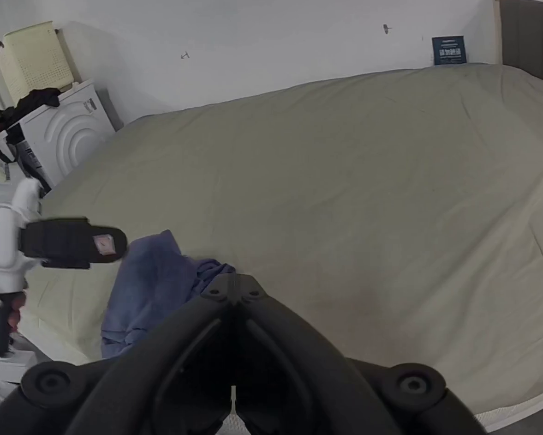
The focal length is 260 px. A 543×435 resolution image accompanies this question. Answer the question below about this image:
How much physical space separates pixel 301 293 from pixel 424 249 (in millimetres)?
191

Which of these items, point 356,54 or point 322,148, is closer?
point 322,148

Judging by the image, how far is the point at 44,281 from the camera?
1.498 feet

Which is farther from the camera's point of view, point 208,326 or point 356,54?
point 356,54

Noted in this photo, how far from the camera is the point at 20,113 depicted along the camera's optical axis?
77.4cm

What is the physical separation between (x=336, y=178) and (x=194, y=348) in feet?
1.60

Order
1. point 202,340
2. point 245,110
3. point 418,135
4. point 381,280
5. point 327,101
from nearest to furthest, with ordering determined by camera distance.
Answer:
point 202,340 → point 381,280 → point 418,135 → point 327,101 → point 245,110

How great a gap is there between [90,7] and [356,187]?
164.6cm

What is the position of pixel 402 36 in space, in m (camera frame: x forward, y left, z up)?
(0.874, -0.610, 0.746)

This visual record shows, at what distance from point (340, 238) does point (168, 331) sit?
37.1 centimetres

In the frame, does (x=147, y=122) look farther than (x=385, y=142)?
Yes

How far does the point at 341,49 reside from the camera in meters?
0.97

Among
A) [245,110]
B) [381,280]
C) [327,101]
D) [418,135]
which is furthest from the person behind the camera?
[245,110]

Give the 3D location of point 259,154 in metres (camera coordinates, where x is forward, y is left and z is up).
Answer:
(0.654, 0.028, 0.160)

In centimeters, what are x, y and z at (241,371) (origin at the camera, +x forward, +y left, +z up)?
(9.3, 1.0, -6.1)

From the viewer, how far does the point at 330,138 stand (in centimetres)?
63.3

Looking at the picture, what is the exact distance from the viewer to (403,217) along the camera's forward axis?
0.41 m

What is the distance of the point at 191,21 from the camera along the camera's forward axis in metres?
0.95

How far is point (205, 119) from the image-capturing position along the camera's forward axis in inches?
38.15

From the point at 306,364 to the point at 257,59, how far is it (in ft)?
4.10

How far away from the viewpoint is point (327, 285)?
36.3cm

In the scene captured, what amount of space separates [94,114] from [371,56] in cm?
148.4

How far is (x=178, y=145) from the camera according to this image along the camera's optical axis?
833 millimetres
